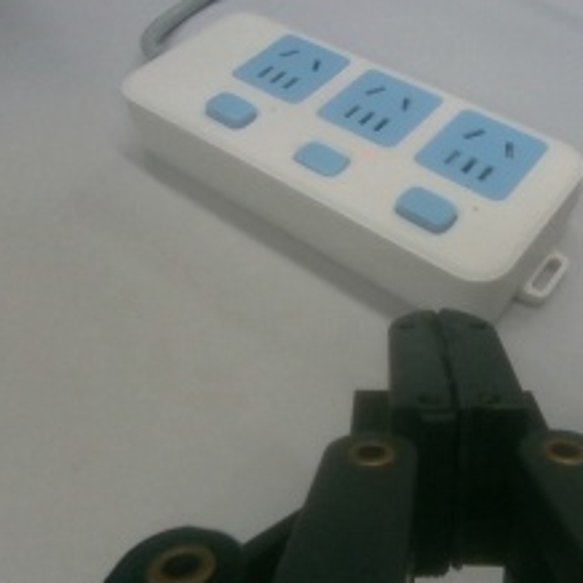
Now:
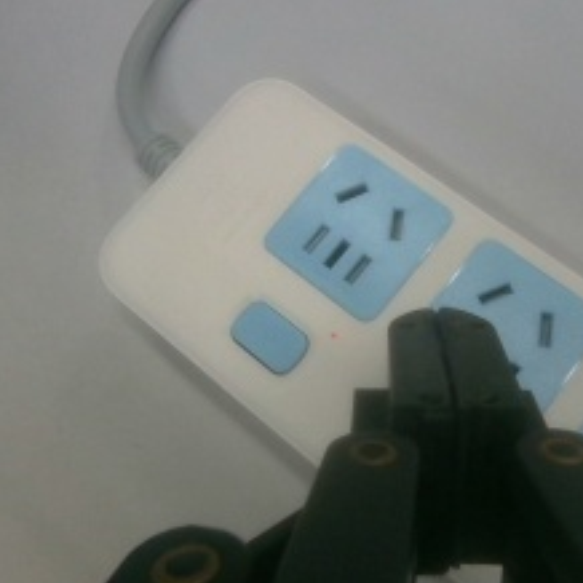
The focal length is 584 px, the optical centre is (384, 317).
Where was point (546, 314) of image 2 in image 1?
[406, 98]
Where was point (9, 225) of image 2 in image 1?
[48, 114]
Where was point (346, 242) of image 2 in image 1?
[284, 72]
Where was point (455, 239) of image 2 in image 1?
[352, 70]
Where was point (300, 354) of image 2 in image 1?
[251, 117]
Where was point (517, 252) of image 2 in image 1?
[389, 75]
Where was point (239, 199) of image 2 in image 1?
[217, 57]
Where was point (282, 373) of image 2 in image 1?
[239, 127]
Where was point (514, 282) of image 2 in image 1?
[387, 85]
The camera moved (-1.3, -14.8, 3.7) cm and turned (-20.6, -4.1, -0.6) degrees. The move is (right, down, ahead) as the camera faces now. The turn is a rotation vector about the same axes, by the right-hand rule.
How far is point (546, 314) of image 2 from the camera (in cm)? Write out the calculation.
In image 1: (406, 98)
Lens distortion: small
Corrected for the turn = (406, 98) rotated by (20.6, 4.1, 0.6) degrees = (463, -196)
Shift in y = -196 - 314 = -510 px
Pixels from centre = -196 - 317 = -513 px
Depth = (focal length * move down - pixels from centre * move ahead) / shift = (584 * (-14.8) - (-513) * 3.7) / (-510) = (-8643.2 - (-1898.1)) / (-510) = -6745.1 / (-510) = 13.2 cm
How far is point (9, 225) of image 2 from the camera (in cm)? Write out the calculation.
In image 1: (48, 114)
Lens distortion: small
Corrected for the turn = (48, 114) rotated by (20.6, 4.1, 0.6) degrees = (39, -157)
Shift in y = -157 - 225 = -382 px
Pixels from centre = -157 - 317 = -474 px
Depth = (focal length * move down - pixels from centre * move ahead) / shift = (584 * (-14.8) - (-474) * 3.7) / (-382) = (-8643.2 - (-1753.8)) / (-382) = -6889.4 / (-382) = 18.0 cm
